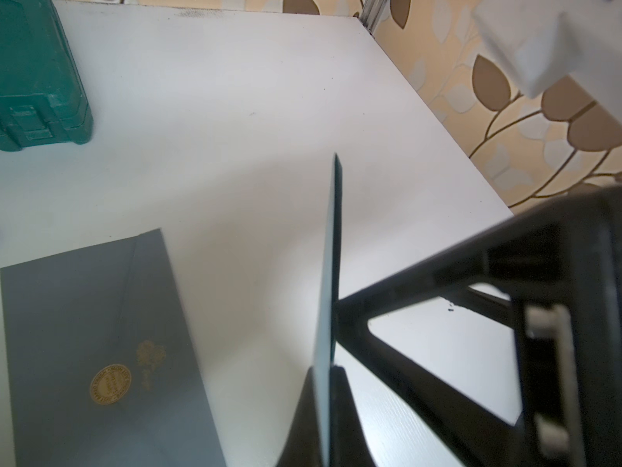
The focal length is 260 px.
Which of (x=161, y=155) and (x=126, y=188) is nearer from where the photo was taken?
(x=126, y=188)

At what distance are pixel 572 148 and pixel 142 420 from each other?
673mm

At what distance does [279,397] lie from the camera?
23.2 centimetres

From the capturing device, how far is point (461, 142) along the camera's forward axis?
566 millimetres

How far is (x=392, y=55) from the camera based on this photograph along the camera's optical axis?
634mm

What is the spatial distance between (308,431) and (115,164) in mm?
312

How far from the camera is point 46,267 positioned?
226mm

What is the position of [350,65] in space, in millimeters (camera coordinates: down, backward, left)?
(-306, -502, -79)

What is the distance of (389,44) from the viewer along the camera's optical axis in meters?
0.632

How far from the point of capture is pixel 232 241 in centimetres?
27.9

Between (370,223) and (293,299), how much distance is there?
14.4cm

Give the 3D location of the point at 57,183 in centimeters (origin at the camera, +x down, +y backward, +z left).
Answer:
(-4.4, -25.6, 23.3)

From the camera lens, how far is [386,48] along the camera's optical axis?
2.105ft

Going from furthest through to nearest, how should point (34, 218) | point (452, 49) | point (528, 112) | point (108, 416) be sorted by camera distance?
point (452, 49), point (528, 112), point (34, 218), point (108, 416)

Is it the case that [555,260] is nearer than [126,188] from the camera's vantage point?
Yes

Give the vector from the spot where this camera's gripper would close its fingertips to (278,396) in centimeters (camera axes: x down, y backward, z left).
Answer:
(8.4, -13.7, 3.4)

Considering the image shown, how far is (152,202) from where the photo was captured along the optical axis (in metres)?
0.273

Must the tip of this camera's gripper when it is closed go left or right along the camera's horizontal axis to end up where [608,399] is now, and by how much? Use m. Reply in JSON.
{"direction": "right", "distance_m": 0.056}

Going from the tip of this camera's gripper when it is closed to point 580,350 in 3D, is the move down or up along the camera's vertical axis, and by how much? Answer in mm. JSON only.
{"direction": "up", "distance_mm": 26}

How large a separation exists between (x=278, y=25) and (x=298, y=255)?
17.00 inches

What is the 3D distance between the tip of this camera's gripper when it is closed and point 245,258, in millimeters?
197

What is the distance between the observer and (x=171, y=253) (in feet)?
0.843

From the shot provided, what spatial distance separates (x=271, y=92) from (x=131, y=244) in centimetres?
27.6

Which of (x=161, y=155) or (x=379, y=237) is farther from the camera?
(x=379, y=237)

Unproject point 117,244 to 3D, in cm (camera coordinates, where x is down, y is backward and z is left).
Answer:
(0.9, -24.7, 17.5)

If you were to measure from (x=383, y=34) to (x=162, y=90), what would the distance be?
55.8 cm

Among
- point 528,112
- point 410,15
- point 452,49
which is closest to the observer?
point 528,112
